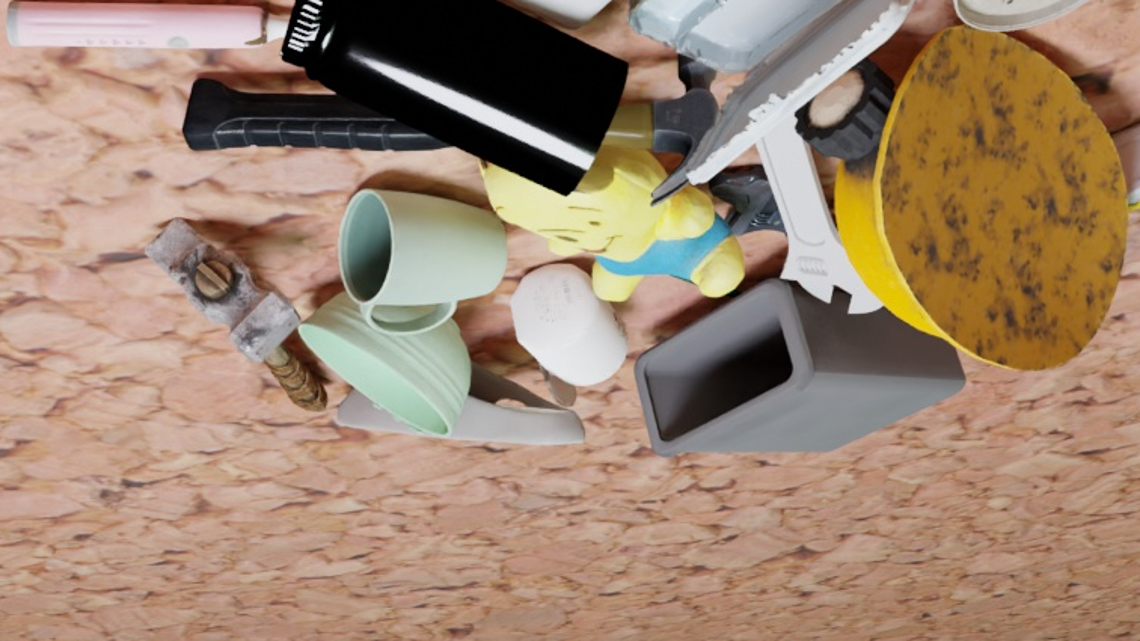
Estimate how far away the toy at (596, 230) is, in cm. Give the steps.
Edges: (481, 165), (742, 279)
Real span ≈ 20.0 cm
Apparent span = sqrt((742 - 481)^2 + (279 - 165)^2) = 285 px
Focal length ≈ 1380 px
Distance from the camera = focal length * real span / apparent span = 1380 * 20.0 / 285 = 96.8 cm
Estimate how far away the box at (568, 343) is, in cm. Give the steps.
Edges: (531, 272), (603, 382)
Real span ≈ 11.2 cm
Apparent span = sqrt((603 - 531)^2 + (382 - 272)^2) = 131 px
Distance from the camera = focal length * real span / apparent span = 1380 * 11.2 / 131 = 118.0 cm
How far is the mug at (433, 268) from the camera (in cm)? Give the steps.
Edges: (338, 256), (507, 256)
Real span ≈ 12.4 cm
Apparent span = 507 - 338 = 169 px
Distance from the camera = focal length * real span / apparent span = 1380 * 12.4 / 169 = 101.3 cm
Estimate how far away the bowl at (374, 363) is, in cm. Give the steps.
Edges: (308, 348), (467, 348)
Real span ≈ 12.8 cm
Apparent span = 467 - 308 = 159 px
Distance from the camera = focal length * real span / apparent span = 1380 * 12.8 / 159 = 111.1 cm
